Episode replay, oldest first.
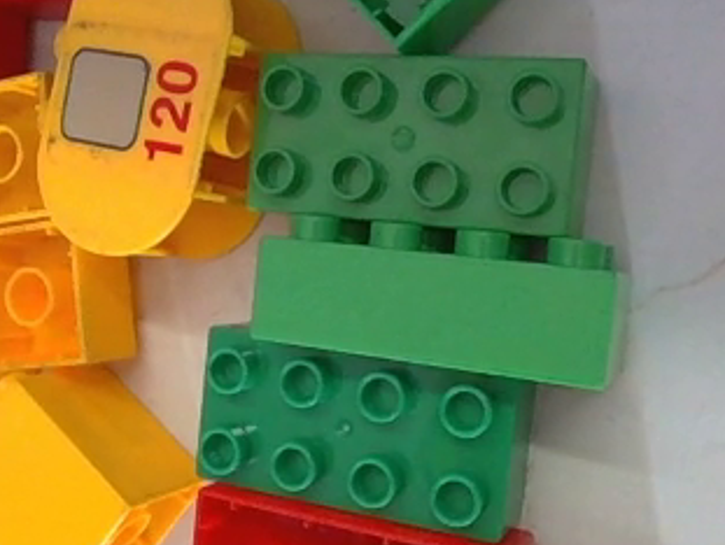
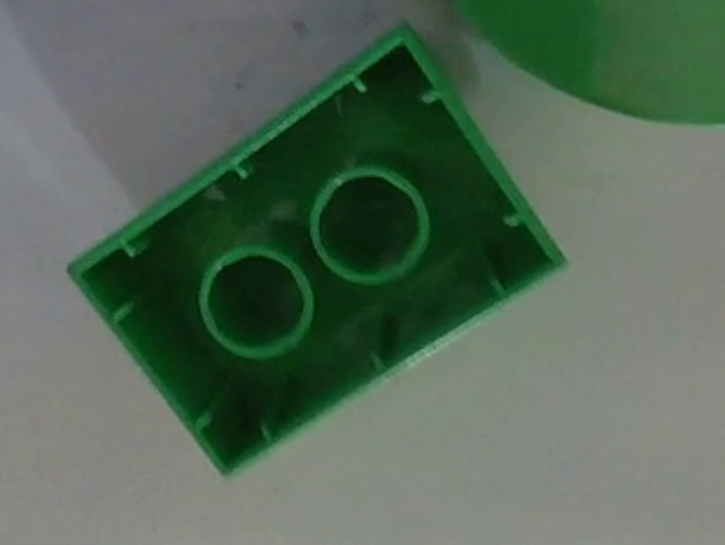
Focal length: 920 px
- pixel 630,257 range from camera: 0.12 metres.
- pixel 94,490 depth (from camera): 0.14 metres.
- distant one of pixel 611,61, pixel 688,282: Pixel 688,282.
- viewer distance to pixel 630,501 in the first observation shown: 0.17 metres.
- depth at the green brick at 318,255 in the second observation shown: 0.11 metres.
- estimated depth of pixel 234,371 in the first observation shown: 0.18 metres.
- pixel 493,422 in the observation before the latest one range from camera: 0.16 metres.
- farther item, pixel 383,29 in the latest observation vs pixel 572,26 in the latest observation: Pixel 383,29 in the latest observation.
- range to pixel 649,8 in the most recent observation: 0.09 metres.
